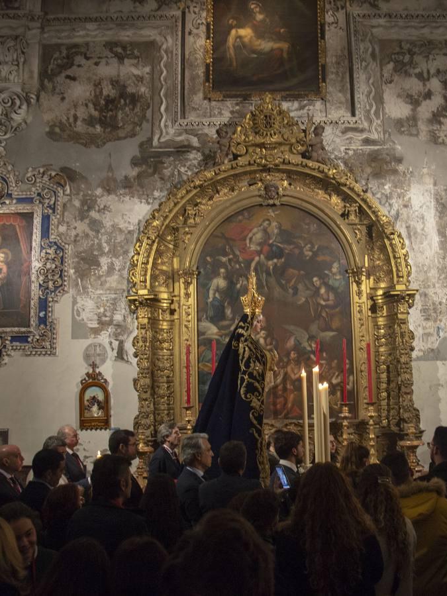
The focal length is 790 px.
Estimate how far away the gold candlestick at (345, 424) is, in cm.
725.4
